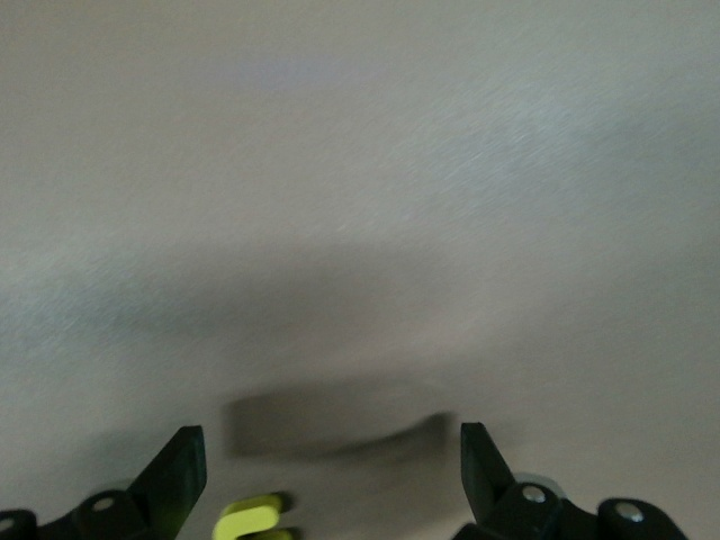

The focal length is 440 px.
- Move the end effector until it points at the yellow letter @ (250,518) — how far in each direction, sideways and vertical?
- 29 mm to the left / 27 mm down
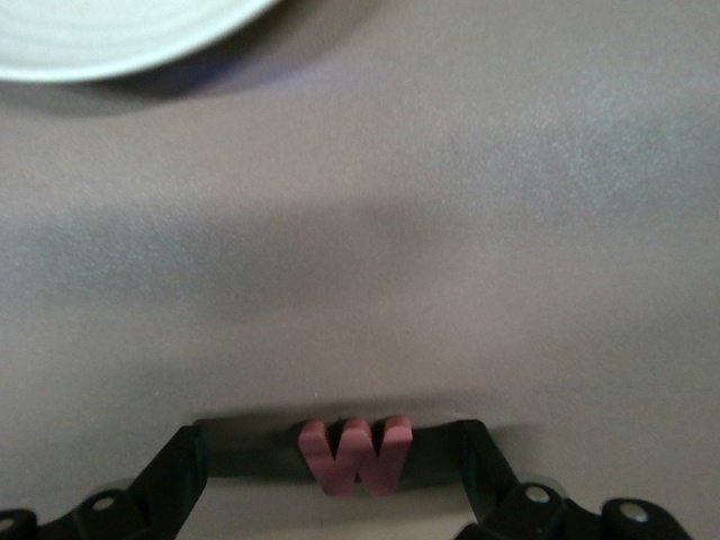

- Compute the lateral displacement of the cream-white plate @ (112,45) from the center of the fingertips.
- 57 mm to the left
